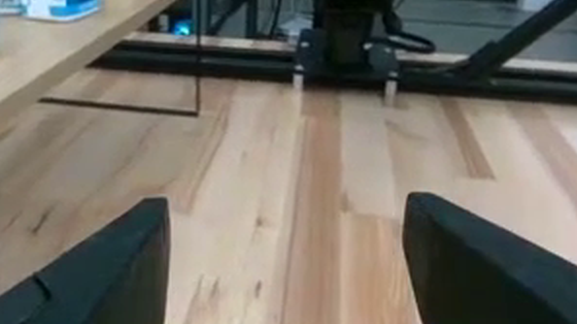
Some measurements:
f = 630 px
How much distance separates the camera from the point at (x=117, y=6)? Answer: Its depth is about 430 millimetres.
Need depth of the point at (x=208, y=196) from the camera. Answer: Around 487 millimetres.
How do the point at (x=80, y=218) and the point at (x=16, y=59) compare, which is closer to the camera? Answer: I'd say the point at (x=16, y=59).
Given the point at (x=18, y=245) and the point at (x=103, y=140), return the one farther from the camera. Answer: The point at (x=103, y=140), it's more distant.
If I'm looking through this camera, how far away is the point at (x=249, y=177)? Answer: Around 523 millimetres.
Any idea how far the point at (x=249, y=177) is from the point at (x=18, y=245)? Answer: 191 millimetres or so.
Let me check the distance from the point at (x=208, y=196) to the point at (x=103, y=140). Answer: 140 millimetres
